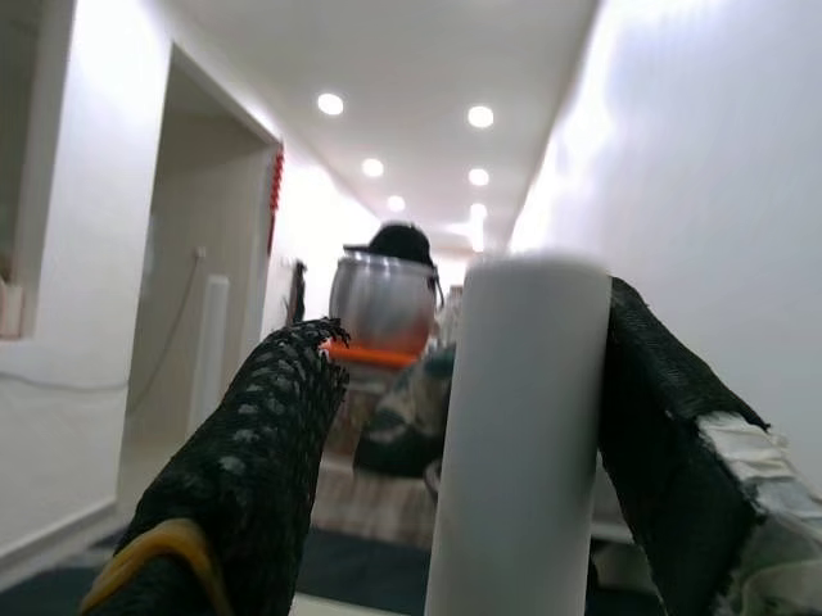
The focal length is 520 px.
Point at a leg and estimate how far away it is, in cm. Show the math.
Position in the image: (520, 436)
Edge pixels: (446, 431), (597, 444)
Size in the image = √((597 − 446)² + (444 − 431)²) = 152 px
Physical size ≈ 2.5 cm
Distance = focal length × physical size / size in the image = 520 × 2.5 / 152 = 8.6 cm
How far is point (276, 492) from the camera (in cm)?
6.1
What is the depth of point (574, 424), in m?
0.081
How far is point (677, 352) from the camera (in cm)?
7.4
